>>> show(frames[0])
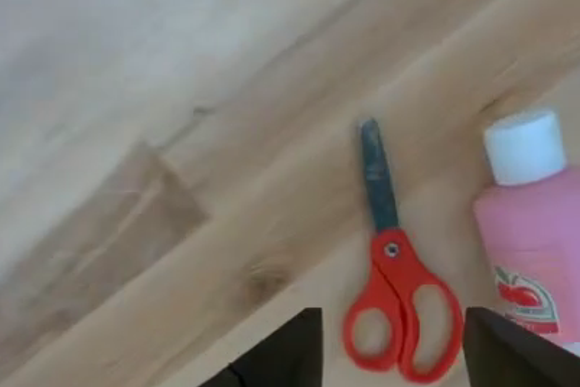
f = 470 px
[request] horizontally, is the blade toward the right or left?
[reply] right
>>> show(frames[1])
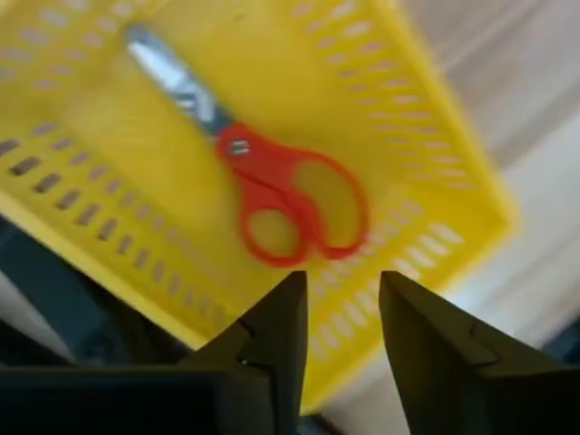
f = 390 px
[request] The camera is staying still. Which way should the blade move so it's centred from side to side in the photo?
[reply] right
